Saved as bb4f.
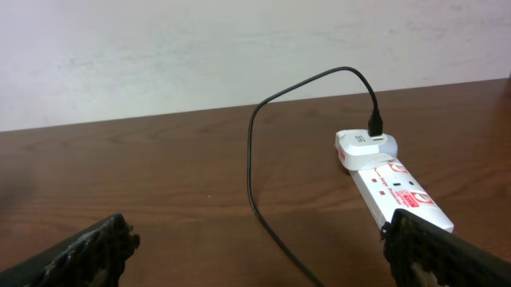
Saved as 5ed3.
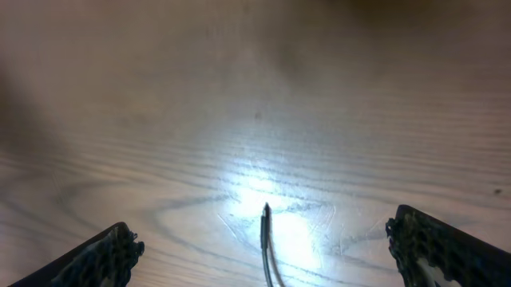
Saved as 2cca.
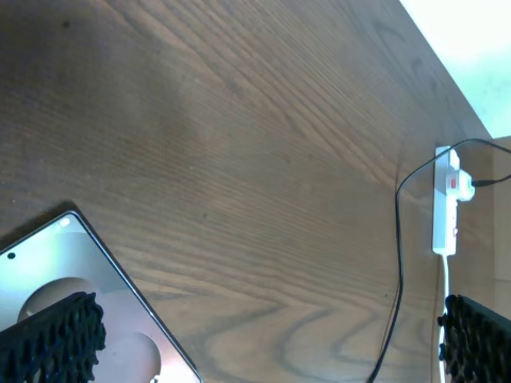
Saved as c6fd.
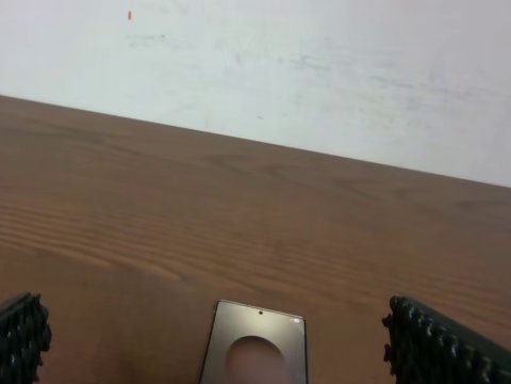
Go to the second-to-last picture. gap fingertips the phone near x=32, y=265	17 centimetres
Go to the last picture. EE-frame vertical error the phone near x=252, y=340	Down: 16 centimetres
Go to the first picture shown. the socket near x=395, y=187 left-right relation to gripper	Right
